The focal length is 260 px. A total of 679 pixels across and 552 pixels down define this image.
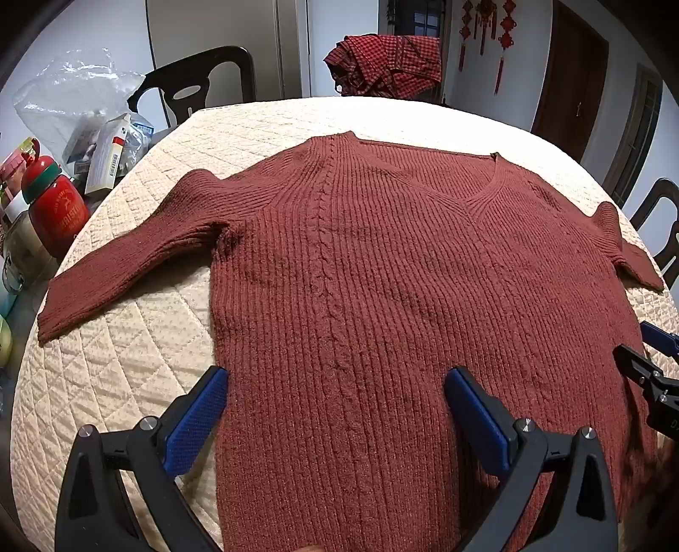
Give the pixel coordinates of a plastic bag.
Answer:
(77, 98)

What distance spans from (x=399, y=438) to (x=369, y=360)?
36 mm

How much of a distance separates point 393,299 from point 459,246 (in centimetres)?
6.6

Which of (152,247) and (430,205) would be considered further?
(430,205)

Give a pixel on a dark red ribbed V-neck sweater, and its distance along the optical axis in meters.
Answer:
[382, 276], 0.138 meters

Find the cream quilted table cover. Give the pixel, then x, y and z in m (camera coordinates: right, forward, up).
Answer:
(127, 361), at (-0.121, 0.112, -0.043)

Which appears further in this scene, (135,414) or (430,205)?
(430,205)

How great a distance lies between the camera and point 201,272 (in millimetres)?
150

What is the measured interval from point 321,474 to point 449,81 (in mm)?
3758

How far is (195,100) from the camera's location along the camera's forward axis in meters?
0.501

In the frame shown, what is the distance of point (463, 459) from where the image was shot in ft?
0.263

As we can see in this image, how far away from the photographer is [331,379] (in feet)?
0.341

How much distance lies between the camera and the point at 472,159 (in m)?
0.243

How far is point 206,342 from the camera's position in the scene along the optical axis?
0.400ft

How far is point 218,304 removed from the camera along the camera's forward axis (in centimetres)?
12.8

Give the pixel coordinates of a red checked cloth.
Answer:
(386, 64)

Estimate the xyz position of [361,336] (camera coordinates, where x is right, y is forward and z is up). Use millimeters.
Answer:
(12, 116, -22)

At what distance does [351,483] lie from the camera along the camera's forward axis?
0.255 ft

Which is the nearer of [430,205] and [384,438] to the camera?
[384,438]

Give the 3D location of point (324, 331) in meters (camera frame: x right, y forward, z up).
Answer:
(-0.005, 0.117, -0.020)

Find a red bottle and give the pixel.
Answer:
[55, 204]

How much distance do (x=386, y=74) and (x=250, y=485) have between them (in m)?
1.131
